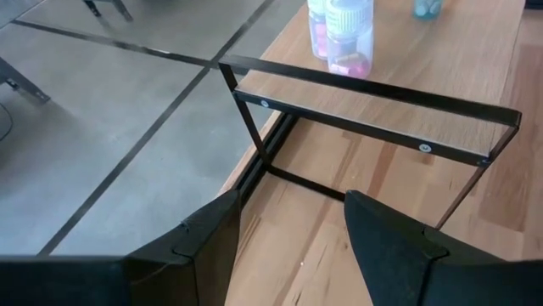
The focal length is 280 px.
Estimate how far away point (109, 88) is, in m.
2.191
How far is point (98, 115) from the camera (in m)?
2.022
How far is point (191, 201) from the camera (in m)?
1.411
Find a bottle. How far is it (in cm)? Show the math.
Position in the image: (349, 13)
Opposite edges: (327, 39), (372, 39)
Apparent span = 372 - 327 = 45 px
True span ~ 3.3 cm
Depth = focal length * true span / apparent span = 280 * 3.3 / 45 = 20.5 cm
